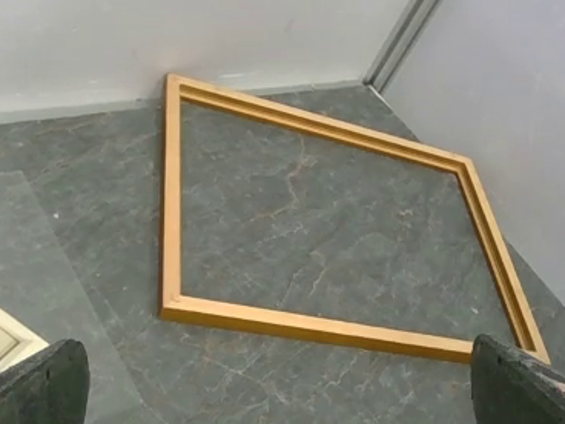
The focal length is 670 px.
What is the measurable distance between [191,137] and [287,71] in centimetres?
21.8

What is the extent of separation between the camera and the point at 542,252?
2.905ft

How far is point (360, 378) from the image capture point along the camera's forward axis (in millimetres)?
622

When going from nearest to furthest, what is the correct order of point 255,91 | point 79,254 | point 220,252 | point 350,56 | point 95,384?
1. point 95,384
2. point 79,254
3. point 220,252
4. point 255,91
5. point 350,56

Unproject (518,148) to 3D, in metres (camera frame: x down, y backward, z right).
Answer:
(-0.083, -0.889, 0.313)

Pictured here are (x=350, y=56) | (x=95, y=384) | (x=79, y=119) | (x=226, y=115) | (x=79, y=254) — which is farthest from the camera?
(x=350, y=56)

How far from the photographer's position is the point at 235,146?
78.5 centimetres

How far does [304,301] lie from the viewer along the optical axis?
2.174ft

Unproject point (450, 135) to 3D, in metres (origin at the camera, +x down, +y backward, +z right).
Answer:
(-0.107, -0.966, 0.241)

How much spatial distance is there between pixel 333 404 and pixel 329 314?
102 mm

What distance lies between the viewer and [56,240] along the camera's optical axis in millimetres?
593

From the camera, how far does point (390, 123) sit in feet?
3.156

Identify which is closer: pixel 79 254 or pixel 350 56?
pixel 79 254

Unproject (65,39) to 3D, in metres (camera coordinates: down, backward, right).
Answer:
(-0.171, -0.678, -0.217)

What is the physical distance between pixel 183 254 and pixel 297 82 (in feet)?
1.248

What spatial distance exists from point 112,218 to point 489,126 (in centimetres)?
54.0

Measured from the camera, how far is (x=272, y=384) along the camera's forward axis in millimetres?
579

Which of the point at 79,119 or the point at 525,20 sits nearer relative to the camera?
the point at 79,119

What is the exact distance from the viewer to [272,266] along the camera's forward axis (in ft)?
2.217

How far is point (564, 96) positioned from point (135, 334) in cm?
60.1

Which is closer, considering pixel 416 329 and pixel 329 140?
pixel 416 329

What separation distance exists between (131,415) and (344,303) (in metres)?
0.260

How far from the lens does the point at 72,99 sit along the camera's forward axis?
2.378 feet
